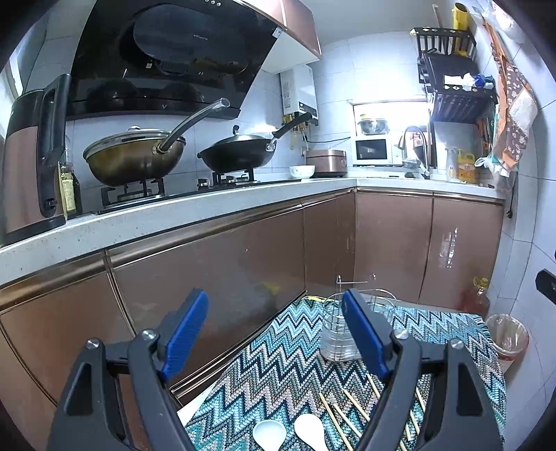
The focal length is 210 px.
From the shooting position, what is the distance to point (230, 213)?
1.425 feet

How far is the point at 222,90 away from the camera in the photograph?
2.722ft

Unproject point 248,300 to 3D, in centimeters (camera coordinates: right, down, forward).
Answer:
(-6.5, 16.8, 51.0)

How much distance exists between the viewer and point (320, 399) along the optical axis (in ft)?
0.93

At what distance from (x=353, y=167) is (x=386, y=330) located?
5.666 ft

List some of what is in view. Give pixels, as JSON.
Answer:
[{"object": "lined bin", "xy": [507, 338]}, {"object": "oil bottle", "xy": [477, 294]}]

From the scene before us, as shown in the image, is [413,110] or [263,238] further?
[413,110]

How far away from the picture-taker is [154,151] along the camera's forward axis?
433 mm

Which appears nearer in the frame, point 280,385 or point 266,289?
point 280,385

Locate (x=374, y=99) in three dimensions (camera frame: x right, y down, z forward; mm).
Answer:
(799, -1077, 1329)

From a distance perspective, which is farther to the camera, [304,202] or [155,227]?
[304,202]

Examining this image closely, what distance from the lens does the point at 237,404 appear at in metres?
0.28

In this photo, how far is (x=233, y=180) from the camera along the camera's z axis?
2.584ft

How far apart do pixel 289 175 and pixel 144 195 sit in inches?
46.95

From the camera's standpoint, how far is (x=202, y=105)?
2.744 ft

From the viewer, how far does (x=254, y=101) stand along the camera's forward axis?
3.920 ft

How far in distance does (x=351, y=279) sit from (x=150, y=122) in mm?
1351

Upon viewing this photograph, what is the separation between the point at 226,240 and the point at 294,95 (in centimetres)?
135.5
